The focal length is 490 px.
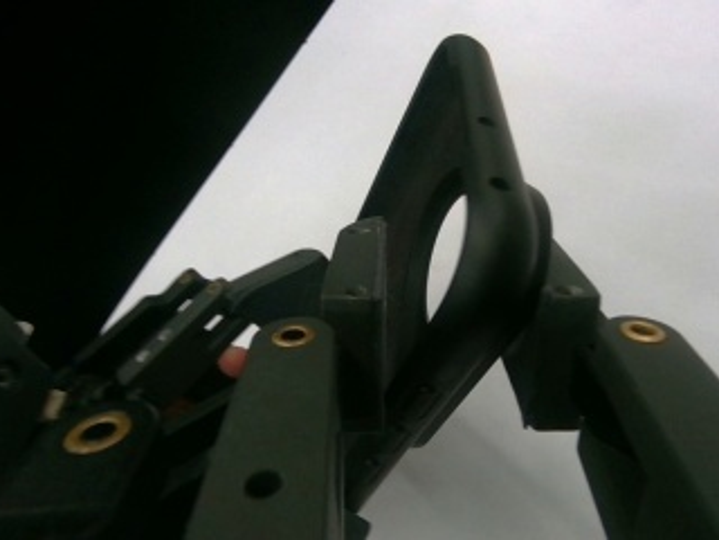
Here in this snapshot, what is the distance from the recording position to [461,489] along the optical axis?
203 mm

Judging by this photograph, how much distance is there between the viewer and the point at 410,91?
34.9 cm

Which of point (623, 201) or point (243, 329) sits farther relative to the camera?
point (623, 201)

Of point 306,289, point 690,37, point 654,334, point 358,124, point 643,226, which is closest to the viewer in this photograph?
point 654,334

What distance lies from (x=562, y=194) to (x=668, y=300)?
7.4cm

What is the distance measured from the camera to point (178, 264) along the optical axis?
456 mm

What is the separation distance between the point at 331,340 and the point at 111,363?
140 mm

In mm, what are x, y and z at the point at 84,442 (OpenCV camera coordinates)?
(-34, 21, 63)

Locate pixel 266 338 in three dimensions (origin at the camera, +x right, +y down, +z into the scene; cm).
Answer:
(-1.4, 1.0, 7.5)

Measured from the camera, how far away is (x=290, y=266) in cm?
16.8

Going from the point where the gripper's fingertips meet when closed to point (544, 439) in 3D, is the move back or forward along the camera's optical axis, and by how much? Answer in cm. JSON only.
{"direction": "forward", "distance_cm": 7.9}

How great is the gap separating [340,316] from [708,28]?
0.255 m

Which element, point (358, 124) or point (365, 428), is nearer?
point (365, 428)

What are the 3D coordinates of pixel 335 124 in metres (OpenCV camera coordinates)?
(-0.018, -0.115, 0.391)

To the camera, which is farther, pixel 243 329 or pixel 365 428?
pixel 243 329

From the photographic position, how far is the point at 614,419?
0.063m

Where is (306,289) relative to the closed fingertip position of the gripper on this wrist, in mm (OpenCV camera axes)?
(-37, -2, 60)

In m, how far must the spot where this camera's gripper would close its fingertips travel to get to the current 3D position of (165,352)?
0.105

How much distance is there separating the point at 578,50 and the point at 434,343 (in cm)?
25.6

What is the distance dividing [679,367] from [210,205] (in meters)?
0.451

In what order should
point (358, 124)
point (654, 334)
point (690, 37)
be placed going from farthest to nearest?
point (358, 124)
point (690, 37)
point (654, 334)

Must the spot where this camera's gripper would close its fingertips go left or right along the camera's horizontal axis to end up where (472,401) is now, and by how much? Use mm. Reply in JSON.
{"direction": "right", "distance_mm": 32}

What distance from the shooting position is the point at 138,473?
5.8 centimetres

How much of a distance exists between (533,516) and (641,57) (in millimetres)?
225

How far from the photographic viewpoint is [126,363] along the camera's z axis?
17.9cm

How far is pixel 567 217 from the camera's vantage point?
0.739 ft

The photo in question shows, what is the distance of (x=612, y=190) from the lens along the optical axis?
0.217 meters
